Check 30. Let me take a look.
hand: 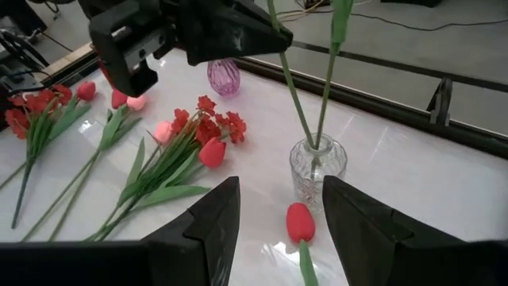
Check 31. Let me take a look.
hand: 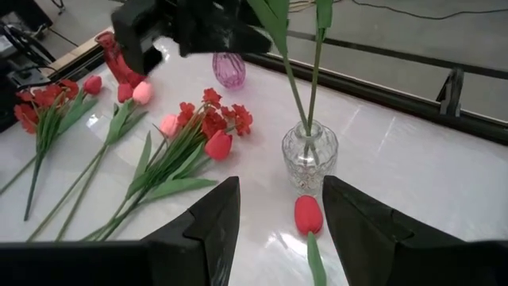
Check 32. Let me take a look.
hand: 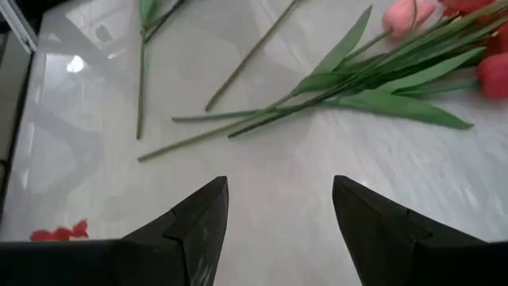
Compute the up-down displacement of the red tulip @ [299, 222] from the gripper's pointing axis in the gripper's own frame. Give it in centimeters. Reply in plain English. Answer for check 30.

To line the gripper up with the red tulip @ [299, 222] in its own frame, it must move 13.3 cm down.

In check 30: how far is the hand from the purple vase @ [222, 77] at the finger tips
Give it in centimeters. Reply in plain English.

The purple vase @ [222, 77] is located 39.8 cm from the end effector's fingertips.

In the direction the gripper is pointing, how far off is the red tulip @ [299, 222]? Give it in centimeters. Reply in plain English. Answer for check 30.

The fingertips would draw level with the red tulip @ [299, 222] after a forward move of 15.0 cm.

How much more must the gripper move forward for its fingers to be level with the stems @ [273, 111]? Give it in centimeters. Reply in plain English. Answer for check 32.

The stems @ [273, 111] lie ahead of the gripper tips, along the gripper axis, by 16.1 cm.

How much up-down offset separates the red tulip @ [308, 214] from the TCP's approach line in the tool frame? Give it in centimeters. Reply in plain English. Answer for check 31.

In the tool frame, the up-or-down offset from the tool line to the red tulip @ [308, 214] is 12.4 cm down.

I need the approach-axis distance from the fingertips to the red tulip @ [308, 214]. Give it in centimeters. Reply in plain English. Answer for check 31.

The remaining forward travel before the fingers are even with the red tulip @ [308, 214] is 15.2 cm.

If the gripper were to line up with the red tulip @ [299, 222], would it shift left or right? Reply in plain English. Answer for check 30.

Compared with the jaws, the red tulip @ [299, 222] is off to the right.

